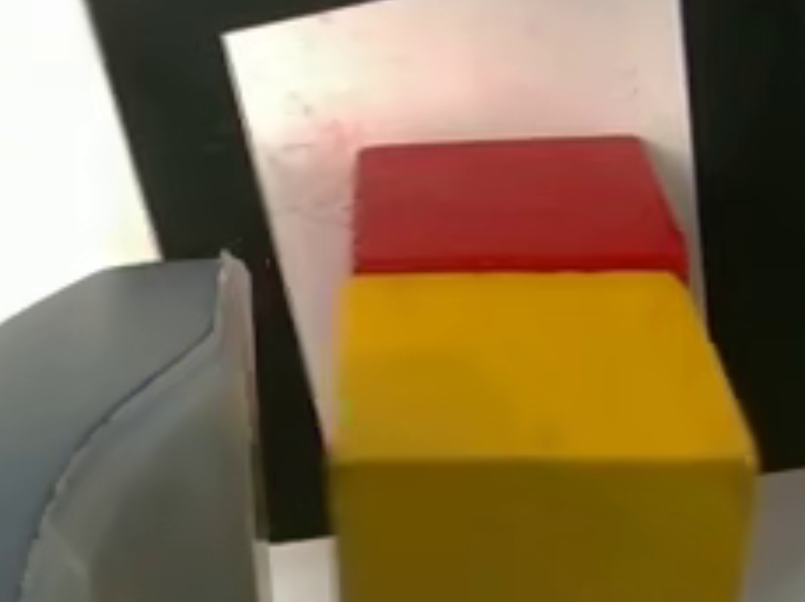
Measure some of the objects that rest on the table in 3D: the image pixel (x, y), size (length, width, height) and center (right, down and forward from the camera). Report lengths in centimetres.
red cube: [530, 204]; [3.8, 0.4, 4.3]; [1.3, -1.4, 18.2] cm

